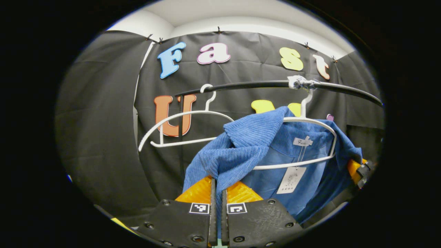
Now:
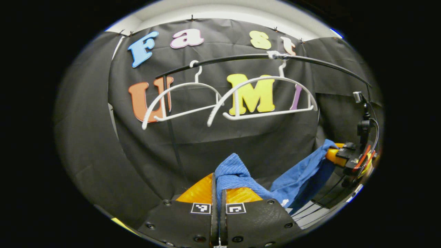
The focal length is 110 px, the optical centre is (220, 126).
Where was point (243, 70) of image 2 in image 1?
[270, 96]
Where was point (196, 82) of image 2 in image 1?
[206, 111]
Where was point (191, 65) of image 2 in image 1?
[201, 90]
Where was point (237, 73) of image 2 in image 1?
[263, 99]
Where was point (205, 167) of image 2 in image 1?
hidden
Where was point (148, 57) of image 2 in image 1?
[175, 70]
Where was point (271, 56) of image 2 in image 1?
[292, 85]
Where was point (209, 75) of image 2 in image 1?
[232, 98]
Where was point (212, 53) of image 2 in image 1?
[238, 74]
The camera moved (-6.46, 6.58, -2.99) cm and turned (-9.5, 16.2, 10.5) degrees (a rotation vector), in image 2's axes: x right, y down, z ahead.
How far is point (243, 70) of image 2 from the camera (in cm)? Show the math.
In image 1: (270, 96)
Lens distortion: too large to triangulate
Depth by eye ≈ 56.8 cm
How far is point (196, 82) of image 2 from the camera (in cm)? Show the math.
In image 1: (206, 111)
Lens distortion: too large to triangulate
Depth by eye ≈ 29.8 cm
